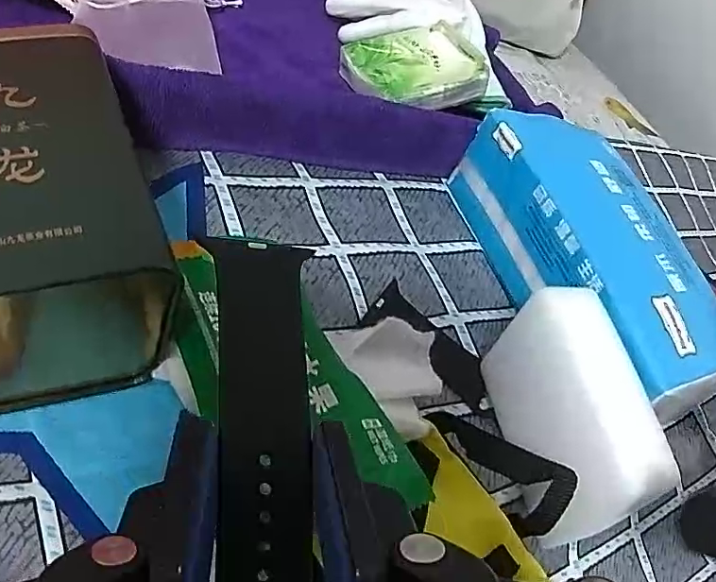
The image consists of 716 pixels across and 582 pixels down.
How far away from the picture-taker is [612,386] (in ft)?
0.576

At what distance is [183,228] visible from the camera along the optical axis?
0.219 metres

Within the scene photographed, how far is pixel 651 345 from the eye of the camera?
200 millimetres

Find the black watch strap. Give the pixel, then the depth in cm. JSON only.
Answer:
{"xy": [260, 458], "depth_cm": 11.7}

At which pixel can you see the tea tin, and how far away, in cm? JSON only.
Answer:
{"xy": [14, 203], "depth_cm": 12.3}

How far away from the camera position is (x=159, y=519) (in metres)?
0.084

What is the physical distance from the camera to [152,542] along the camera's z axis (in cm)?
7.9

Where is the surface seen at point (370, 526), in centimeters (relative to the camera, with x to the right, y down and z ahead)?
(0.3, 3.8, 8.8)

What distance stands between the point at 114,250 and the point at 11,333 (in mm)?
33

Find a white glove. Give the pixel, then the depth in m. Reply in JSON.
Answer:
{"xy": [406, 0], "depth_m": 0.363}

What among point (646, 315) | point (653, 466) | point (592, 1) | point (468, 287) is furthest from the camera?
point (592, 1)

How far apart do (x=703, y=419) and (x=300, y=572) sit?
9.99 inches

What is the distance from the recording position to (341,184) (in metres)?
0.271

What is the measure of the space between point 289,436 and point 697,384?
177 millimetres

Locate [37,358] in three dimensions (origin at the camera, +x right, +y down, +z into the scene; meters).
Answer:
(-0.085, 0.018, 0.137)

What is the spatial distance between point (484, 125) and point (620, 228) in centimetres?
8.3

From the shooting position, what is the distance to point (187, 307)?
0.175 m

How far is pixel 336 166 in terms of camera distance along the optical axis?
27.6cm

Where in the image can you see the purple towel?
[274,80]

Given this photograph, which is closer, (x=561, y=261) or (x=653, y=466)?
(x=653, y=466)

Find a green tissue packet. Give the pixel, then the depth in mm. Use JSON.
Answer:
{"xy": [411, 61], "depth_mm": 311}

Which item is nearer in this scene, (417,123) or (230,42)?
(417,123)
